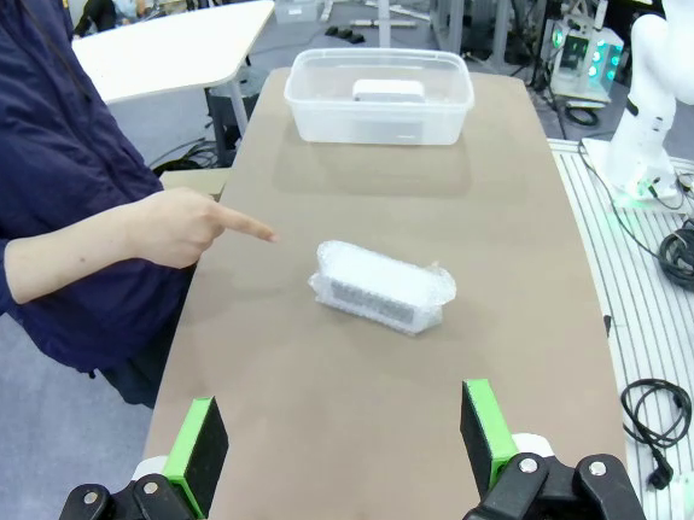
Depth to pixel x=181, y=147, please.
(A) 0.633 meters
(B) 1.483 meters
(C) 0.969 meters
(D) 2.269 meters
(D) 2.269 meters
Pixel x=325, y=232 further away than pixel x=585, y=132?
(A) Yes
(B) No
(B) No
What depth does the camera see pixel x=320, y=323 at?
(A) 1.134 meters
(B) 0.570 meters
(B) 0.570 meters
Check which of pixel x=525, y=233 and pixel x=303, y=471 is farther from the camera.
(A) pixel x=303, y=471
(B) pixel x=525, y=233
(B) pixel x=525, y=233
